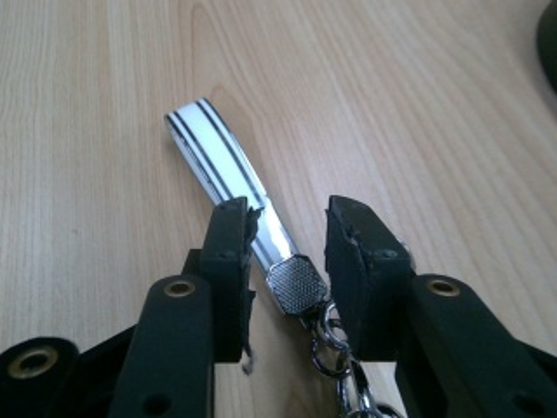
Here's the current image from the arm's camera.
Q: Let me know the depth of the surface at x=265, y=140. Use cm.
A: 15.7 centimetres
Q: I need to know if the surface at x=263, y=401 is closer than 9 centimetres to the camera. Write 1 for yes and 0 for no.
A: 0
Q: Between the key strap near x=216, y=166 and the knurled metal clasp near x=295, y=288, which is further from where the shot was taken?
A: the key strap
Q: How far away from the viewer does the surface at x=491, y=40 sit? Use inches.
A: 7.5 inches
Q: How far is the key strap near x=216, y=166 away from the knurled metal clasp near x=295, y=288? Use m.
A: 0.056 metres
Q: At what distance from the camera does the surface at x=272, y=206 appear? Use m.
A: 0.143 metres
